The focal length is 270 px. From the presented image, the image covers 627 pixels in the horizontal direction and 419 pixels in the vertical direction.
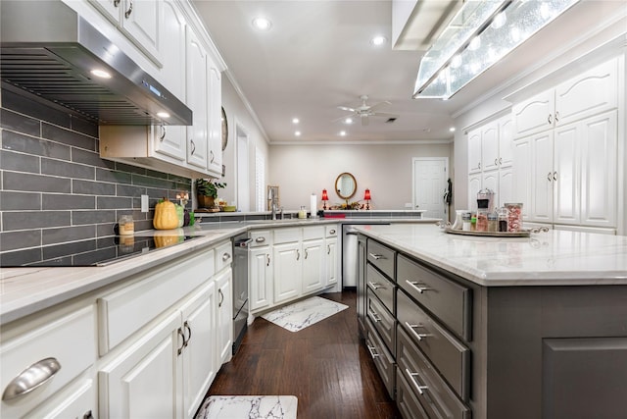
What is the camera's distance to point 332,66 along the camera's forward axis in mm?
3127

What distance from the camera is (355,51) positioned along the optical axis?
2.82m

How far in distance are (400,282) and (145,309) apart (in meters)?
1.00

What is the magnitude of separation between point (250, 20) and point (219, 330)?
96.7 inches

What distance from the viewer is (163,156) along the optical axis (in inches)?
60.7

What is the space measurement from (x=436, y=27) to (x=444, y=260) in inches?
59.3

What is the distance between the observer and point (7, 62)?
820 mm

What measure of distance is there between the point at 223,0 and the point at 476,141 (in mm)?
3918

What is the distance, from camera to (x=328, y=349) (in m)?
2.02

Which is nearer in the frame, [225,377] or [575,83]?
[225,377]

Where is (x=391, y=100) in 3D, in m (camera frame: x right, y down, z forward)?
(1.22, -1.70, 4.25)

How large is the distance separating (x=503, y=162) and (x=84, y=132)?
4.36 m

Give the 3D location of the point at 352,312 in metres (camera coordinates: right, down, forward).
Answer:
(0.39, 1.05, 2.76)

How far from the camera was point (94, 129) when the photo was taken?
1392 mm

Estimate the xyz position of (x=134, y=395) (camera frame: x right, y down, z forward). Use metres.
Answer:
(-0.52, 0.54, 0.78)

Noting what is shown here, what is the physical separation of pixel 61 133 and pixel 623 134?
3.59 m

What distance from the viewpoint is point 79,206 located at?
1.28 m

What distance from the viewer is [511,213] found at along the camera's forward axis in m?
1.39

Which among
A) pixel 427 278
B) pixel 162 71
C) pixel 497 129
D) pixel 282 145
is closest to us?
pixel 427 278

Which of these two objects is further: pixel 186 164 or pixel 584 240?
pixel 186 164

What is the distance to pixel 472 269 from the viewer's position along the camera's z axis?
26.6 inches

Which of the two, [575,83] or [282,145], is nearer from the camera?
[575,83]

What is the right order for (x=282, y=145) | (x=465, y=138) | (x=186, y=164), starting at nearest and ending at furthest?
(x=186, y=164), (x=465, y=138), (x=282, y=145)
